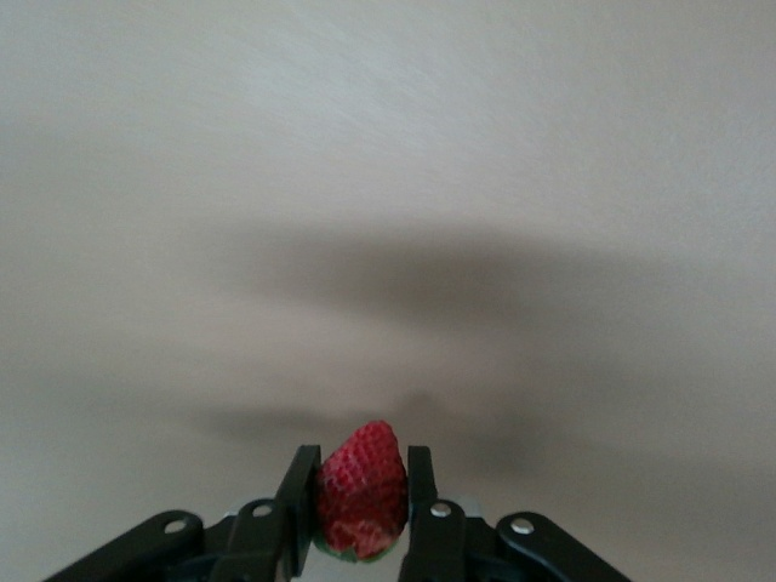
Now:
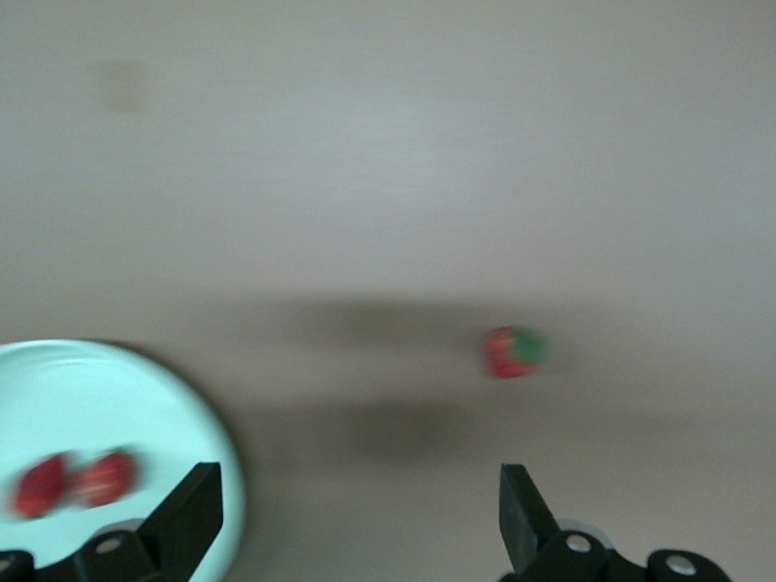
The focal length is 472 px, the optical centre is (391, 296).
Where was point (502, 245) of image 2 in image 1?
[115, 143]
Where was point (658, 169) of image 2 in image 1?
[370, 46]
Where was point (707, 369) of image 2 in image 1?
[430, 383]
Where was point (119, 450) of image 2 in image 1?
out of view
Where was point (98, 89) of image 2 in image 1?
out of view
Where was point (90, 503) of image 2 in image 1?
out of view
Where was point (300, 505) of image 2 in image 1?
out of view
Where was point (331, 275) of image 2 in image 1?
out of view
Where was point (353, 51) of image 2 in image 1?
out of view
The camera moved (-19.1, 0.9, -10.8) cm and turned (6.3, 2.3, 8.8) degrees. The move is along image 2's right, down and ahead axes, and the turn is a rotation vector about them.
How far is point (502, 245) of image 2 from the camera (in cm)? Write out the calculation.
Same point in image 1: (115, 143)
Lens distortion: small
Without the rotation = (115, 143) rotated by (-6.3, -2.3, -8.8) degrees = (80, 240)
Disparity in x = 80 - 502 = -422 px
Pixels from centre = 80 - 391 = -311 px
Depth = (focal length * move right - pixels from centre * move ahead) / disparity = (472 * (-19.1) - (-311) * (-10.8)) / (-422) = (-9015.2 - 3358.8) / (-422) = -12374 / (-422) = 29.3 cm
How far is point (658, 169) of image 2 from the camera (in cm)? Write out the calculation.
Same point in image 1: (370, 46)
Lens distortion: small
Without the rotation = (370, 46) rotated by (-6.3, -2.3, -8.8) degrees = (320, 115)
Disparity in x = 320 - 658 = -338 px
Pixels from centre = 320 - 391 = -71 px
Depth = (focal length * move right - pixels from centre * move ahead) / disparity = (472 * (-19.1) - (-71) * (-10.8)) / (-338) = (-9015.2 - 766.8) / (-338) = -9782 / (-338) = 28.9 cm
